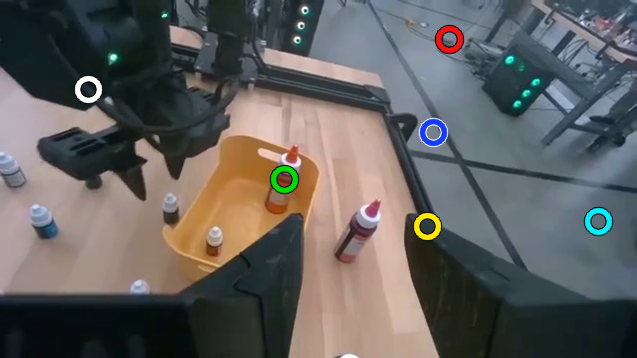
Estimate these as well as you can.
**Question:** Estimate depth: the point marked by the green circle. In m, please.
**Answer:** 0.43 m

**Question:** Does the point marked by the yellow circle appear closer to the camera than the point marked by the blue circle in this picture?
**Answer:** Yep

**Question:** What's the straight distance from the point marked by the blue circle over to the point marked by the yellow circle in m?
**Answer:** 2.61 m

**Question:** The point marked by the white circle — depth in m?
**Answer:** 0.21 m

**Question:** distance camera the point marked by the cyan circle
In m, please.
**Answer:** 2.25 m

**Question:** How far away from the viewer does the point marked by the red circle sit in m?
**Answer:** 4.25 m

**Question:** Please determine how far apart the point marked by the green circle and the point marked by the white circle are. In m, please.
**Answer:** 0.25 m

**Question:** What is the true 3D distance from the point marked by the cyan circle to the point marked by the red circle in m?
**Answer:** 2.94 m

